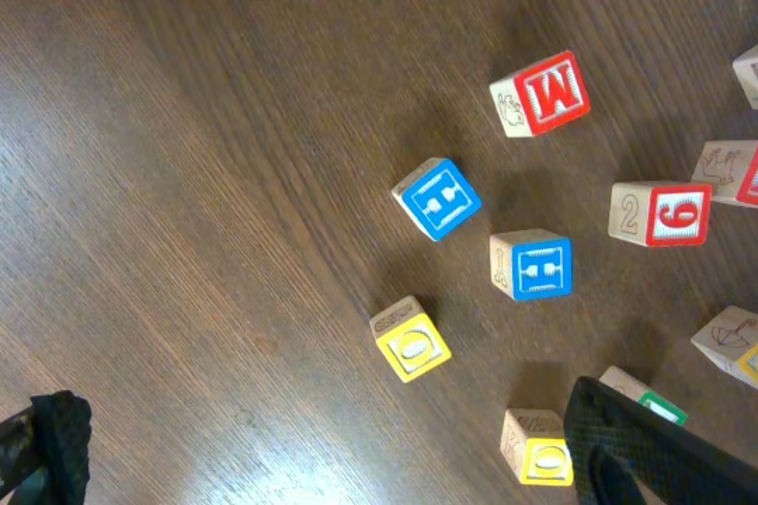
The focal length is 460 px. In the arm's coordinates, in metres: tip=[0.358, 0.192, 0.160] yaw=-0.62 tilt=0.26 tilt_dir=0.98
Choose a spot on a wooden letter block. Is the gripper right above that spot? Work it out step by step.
Wooden letter block: pixel (657, 209)
Where the gripper would land: (313, 253)
Error right in the image ≈ 0.169 m
Error up in the image ≈ 0.031 m
Image right, in the arm's axes = (cos(yaw), sin(yaw)) = (cos(-0.62), sin(-0.62)) = (0.814, -0.581)
Image up, in the arm's axes = (-sin(yaw), cos(yaw)) = (0.581, 0.814)
Move = error right * image right + error up * image up = 0.169 * (0.814, -0.581) + 0.031 * (0.581, 0.814) = (0.156, -0.073) m
New position = tip + move = (0.358, 0.192) + (0.156, -0.073) = (0.514, 0.119) m
Distance to move = sqrt(0.156^2 + (-0.073)^2) = 0.172 m
Lined up (within 0.02 m)? 0.172 >= 0.02, so no
